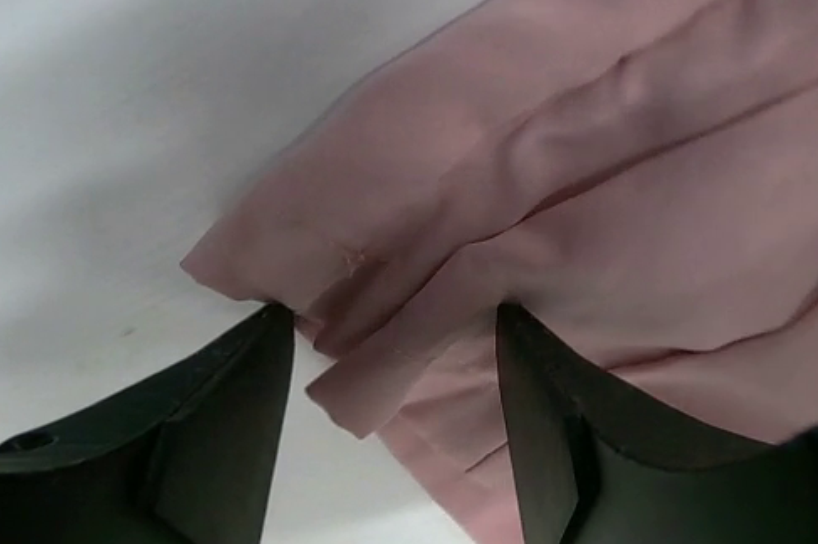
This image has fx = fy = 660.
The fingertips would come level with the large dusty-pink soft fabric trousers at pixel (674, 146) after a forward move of two centimetres.
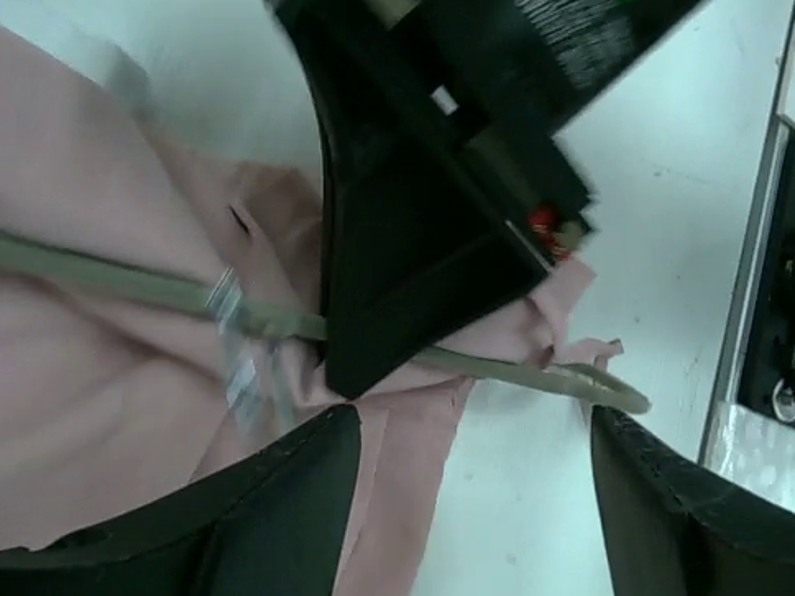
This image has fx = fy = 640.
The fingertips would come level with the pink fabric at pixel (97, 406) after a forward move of four centimetres.
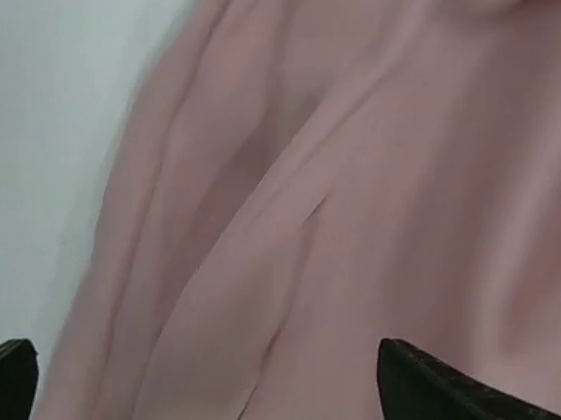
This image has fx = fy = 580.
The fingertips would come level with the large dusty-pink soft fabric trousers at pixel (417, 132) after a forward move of eleven centimetres.
